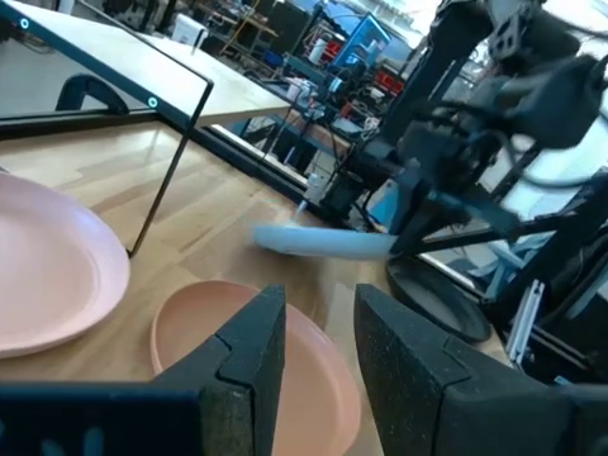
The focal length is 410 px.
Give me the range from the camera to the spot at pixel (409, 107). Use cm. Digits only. 67.8
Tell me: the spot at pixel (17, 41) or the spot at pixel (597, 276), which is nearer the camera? spot at pixel (597, 276)
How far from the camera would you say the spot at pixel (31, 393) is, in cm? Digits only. 3.4
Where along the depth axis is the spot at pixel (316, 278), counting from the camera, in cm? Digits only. 55.7
